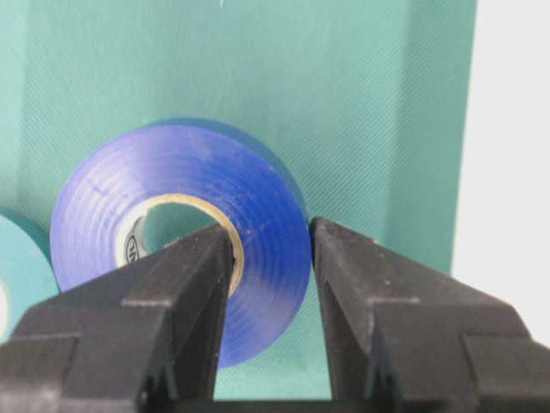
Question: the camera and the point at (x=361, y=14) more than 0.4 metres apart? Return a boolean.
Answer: False

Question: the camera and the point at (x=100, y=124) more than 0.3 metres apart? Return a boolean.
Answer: False

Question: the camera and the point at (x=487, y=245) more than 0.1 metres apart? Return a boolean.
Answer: True

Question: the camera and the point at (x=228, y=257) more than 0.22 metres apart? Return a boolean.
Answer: False

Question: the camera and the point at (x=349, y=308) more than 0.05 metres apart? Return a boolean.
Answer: True

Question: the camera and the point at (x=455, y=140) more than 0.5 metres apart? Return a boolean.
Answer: False

